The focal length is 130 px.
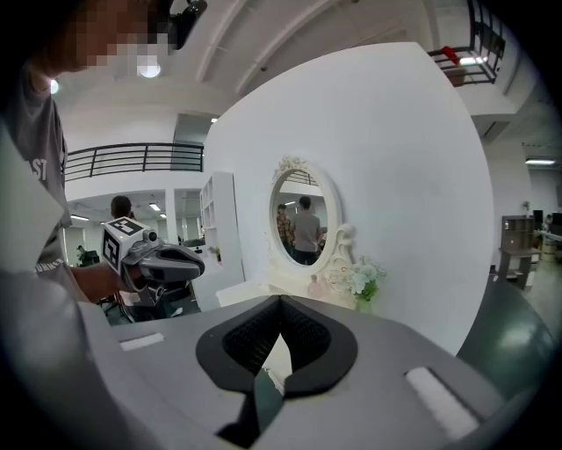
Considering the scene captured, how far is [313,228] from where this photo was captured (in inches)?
28.48

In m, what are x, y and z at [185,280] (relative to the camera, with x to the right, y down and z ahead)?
(-0.153, 0.087, 0.177)

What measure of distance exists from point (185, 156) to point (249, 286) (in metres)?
3.924

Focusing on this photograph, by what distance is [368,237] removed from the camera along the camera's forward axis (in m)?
0.507

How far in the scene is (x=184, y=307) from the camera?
174.3cm

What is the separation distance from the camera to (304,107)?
2.137 ft

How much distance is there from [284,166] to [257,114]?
78.8 cm

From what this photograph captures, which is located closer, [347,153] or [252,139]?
[347,153]

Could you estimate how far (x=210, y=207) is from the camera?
1551 millimetres

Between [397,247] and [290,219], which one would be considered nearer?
[397,247]

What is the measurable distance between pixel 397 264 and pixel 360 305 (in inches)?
8.88

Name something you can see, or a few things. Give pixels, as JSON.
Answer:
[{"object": "mirror", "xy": [303, 221]}]

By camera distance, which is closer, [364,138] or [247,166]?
[364,138]

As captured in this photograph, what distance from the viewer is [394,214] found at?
0.421m

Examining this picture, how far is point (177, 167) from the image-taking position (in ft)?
9.310

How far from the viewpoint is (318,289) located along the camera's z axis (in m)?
0.613

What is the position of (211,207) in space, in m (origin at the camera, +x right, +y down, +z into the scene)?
(-0.871, -0.233, 1.532)

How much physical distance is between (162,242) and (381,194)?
70.5cm
